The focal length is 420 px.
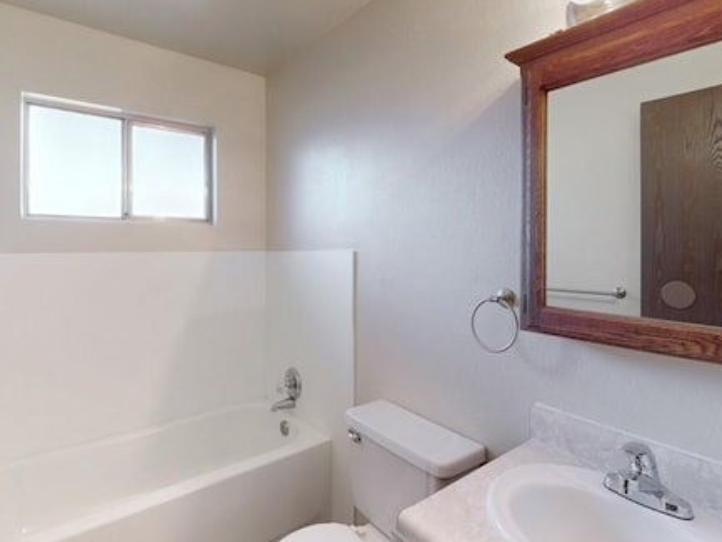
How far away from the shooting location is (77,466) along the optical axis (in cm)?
208

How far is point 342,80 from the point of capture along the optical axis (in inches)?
79.7

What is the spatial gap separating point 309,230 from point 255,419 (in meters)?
1.25

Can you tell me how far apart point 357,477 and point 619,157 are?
1.41 meters

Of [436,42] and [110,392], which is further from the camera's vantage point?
[110,392]

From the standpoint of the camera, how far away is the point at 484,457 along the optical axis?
1416mm

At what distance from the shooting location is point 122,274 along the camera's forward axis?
7.23 feet

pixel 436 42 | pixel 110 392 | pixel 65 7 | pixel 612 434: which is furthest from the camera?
pixel 110 392

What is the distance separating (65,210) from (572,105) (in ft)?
7.64

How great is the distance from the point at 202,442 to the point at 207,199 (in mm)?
1459

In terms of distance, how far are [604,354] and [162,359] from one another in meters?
2.16

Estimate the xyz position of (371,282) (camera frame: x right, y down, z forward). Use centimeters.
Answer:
(4, 5, 189)

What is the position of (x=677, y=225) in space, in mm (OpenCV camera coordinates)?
(729, -106, 996)

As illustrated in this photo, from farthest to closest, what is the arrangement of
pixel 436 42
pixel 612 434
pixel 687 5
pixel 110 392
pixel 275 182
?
pixel 275 182
pixel 110 392
pixel 436 42
pixel 612 434
pixel 687 5

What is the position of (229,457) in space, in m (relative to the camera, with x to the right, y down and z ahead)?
(-0.81, 1.13, 2.54)

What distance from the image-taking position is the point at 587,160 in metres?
1.14

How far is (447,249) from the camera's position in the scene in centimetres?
155

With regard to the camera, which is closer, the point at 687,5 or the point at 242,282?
the point at 687,5

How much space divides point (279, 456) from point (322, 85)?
1849 mm

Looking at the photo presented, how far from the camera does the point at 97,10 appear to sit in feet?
6.12

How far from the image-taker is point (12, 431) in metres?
1.94

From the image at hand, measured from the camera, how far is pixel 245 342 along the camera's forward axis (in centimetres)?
266

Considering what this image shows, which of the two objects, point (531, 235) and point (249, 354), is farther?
point (249, 354)
